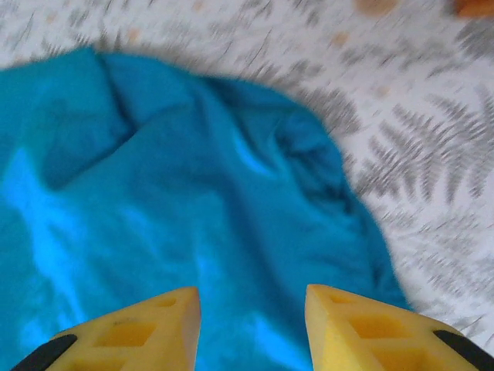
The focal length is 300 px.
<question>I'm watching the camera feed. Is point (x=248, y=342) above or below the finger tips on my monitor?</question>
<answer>Below.</answer>
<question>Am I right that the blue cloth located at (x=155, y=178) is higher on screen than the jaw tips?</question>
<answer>Yes.</answer>
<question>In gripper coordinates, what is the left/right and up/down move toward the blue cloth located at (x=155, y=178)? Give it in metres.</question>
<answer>0.081 m left and 0.034 m down.</answer>
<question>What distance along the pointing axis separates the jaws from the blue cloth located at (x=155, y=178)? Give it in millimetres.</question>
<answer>Around 171 mm.</answer>
